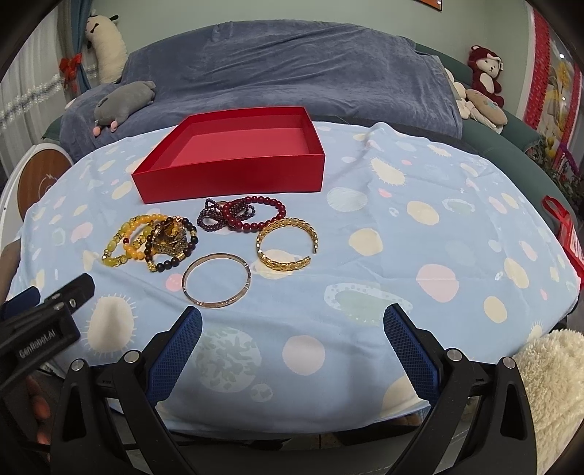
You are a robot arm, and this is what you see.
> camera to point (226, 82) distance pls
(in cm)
100.3 centimetres
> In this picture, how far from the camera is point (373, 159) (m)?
0.317 metres
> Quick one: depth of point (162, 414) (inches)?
4.2 inches
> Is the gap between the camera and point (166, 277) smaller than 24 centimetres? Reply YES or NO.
YES
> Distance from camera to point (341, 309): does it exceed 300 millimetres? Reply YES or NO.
NO
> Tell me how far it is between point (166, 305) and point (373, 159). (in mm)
332 millimetres
